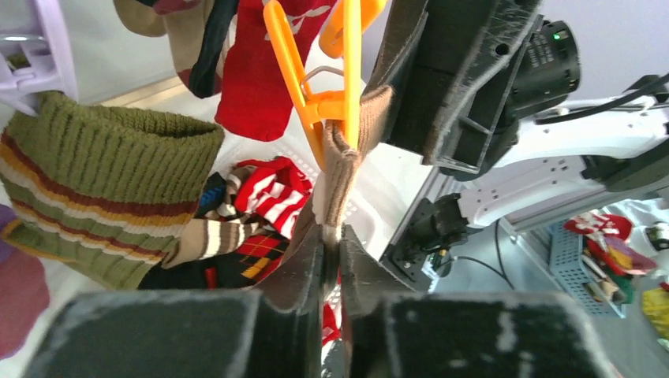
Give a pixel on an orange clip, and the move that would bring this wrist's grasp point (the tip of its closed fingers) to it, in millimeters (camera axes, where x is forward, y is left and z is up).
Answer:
(332,106), offset (-32, 0, 47)

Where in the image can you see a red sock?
[256,79]

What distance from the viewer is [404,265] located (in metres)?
0.660

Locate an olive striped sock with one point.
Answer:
[102,178]

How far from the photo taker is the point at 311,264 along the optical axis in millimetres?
97

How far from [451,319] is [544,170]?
1.766 feet

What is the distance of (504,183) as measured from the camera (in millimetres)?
536

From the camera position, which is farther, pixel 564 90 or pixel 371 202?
pixel 371 202

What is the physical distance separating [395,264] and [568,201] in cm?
50.4

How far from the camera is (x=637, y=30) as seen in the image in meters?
0.576

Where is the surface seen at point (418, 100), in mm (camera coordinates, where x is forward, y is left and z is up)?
(203, -49, 54)

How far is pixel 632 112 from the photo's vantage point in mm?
354

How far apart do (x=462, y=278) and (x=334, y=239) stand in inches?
27.44

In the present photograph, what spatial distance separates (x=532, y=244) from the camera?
3.108 feet

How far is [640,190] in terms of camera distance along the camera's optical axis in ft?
1.350

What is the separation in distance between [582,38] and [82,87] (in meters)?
0.840

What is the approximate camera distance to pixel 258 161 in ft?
1.641

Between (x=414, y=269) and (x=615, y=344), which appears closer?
(x=414, y=269)

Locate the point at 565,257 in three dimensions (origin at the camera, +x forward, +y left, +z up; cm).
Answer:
(92.0, -62.7, -18.3)
